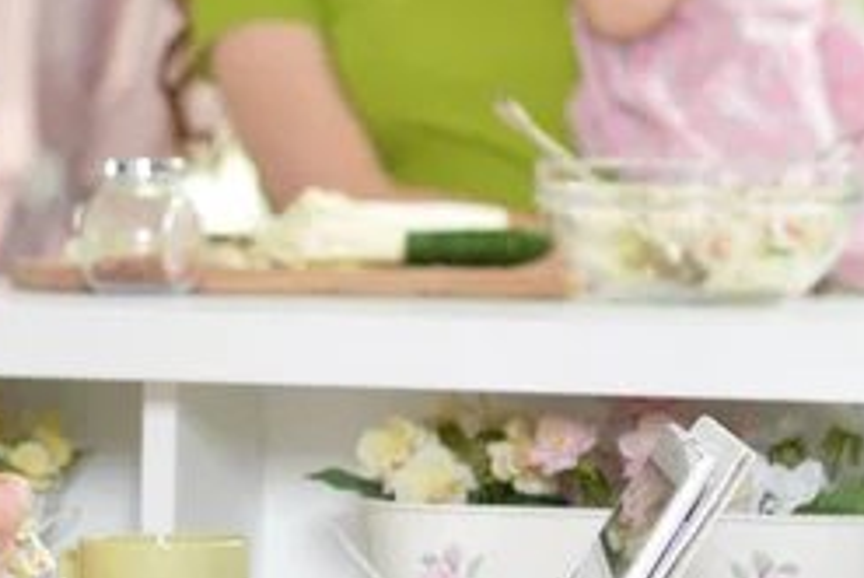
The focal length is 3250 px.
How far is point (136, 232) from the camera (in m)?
2.059
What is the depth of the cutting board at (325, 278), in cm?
210.2
